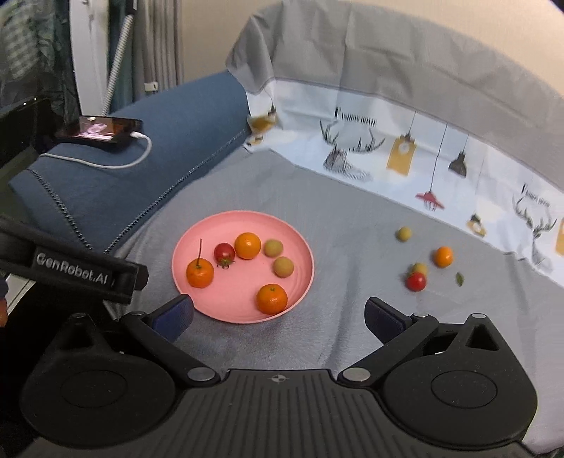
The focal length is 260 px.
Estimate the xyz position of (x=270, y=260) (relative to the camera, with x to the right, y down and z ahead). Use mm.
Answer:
(-14, 36, 392)

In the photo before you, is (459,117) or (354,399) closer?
(354,399)

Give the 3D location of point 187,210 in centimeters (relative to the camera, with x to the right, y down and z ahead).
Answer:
(-16.0, -4.5, 43.3)

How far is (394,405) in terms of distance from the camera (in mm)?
44

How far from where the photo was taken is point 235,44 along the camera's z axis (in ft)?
2.06

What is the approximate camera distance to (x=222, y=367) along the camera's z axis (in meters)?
0.27

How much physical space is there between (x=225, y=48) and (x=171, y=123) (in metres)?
0.66

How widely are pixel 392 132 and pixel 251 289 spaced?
543 mm

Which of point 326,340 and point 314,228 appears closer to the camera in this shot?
point 326,340

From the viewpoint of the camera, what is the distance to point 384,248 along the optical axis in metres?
0.45

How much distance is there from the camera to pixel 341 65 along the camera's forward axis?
0.57 meters

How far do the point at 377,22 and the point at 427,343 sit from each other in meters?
0.75

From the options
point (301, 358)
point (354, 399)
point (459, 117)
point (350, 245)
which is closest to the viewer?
point (354, 399)

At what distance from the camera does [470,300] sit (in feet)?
1.21

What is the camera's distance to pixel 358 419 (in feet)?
0.14

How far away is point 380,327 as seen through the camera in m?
0.11

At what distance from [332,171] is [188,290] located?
42.8 centimetres

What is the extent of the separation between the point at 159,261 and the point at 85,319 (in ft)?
1.01

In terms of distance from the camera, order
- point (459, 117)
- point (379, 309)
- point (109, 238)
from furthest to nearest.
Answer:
point (459, 117) > point (109, 238) > point (379, 309)

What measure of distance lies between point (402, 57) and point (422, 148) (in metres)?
0.25

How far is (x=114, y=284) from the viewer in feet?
0.36

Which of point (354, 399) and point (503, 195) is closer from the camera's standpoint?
point (354, 399)

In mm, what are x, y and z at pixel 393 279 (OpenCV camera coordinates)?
(182, 71, 396)
